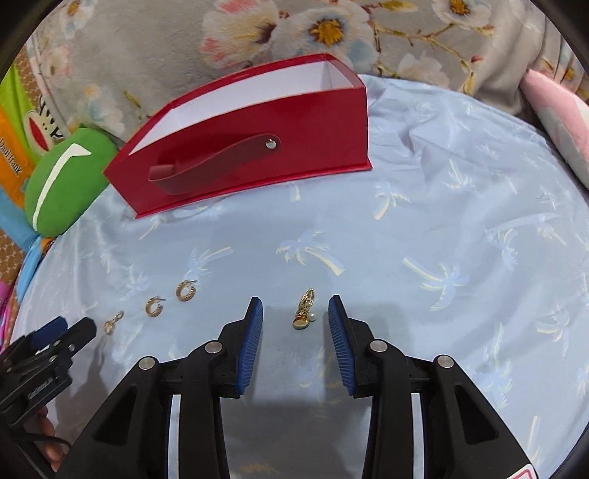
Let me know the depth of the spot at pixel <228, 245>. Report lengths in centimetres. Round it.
19 centimeters
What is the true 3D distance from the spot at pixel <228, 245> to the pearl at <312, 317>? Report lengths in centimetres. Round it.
10 centimeters
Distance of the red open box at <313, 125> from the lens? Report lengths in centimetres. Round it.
19 centimeters
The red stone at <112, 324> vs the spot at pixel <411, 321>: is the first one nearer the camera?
no
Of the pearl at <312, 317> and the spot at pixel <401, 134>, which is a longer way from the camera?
the spot at pixel <401, 134>
